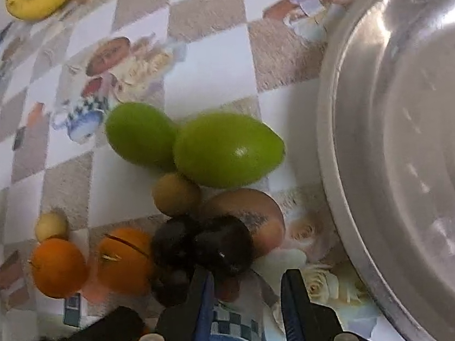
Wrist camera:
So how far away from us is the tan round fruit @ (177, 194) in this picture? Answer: 6.6 inches.
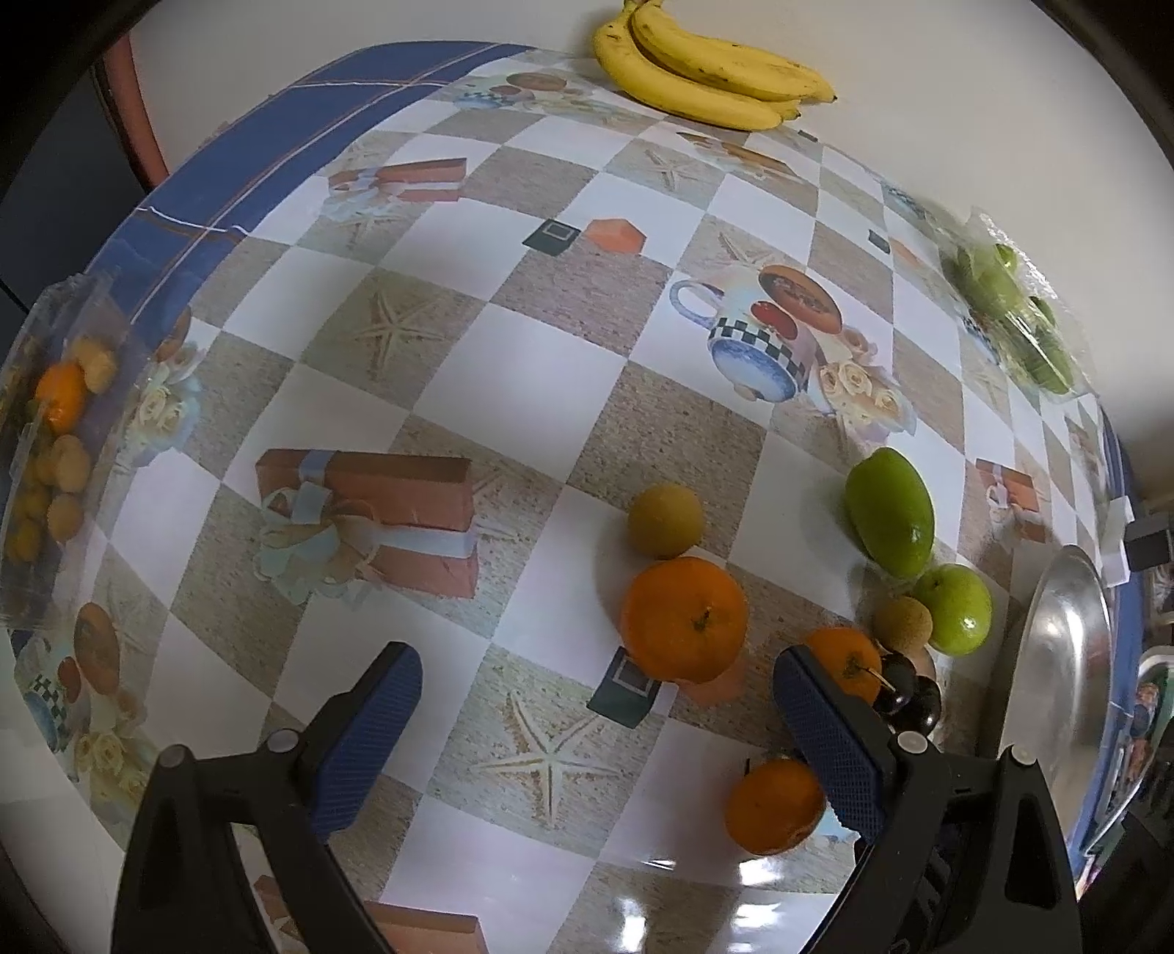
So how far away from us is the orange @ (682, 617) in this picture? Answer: 4.9 inches.
